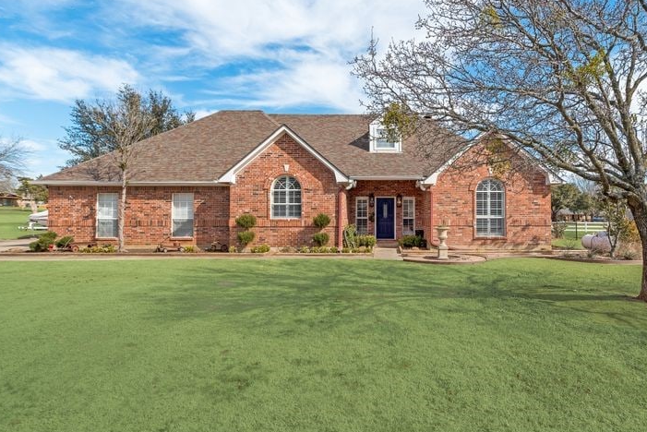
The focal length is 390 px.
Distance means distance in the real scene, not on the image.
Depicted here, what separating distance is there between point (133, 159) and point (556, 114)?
18213mm

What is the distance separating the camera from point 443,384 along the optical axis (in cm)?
416

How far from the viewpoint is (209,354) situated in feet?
17.7

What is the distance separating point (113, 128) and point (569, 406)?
19.7 m

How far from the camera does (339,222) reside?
1654 cm

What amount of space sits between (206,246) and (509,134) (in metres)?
14.1

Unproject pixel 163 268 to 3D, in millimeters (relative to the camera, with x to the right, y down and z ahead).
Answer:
(-4778, 1584, 12679)

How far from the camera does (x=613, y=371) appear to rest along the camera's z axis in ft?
13.7

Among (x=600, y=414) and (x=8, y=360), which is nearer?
(x=600, y=414)

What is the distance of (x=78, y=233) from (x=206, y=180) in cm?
644

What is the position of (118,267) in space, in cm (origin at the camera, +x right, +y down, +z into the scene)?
(-625, 158, 1306)

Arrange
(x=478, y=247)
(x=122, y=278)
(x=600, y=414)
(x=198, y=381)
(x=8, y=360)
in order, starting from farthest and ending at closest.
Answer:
(x=478, y=247)
(x=122, y=278)
(x=8, y=360)
(x=198, y=381)
(x=600, y=414)

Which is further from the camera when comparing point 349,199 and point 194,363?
point 349,199

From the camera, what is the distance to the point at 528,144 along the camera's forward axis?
6.80 meters

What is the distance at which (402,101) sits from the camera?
7.26 m

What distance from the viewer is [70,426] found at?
3.87 metres

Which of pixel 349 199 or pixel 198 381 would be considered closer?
pixel 198 381

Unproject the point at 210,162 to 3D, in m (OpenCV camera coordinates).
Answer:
(-5.06, -2.49, 18.73)

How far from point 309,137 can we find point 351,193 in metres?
4.66

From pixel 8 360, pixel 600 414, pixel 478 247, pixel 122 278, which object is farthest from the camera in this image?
pixel 478 247

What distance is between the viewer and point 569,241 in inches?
837

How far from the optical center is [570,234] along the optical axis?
27569mm

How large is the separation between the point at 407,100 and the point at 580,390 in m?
5.45
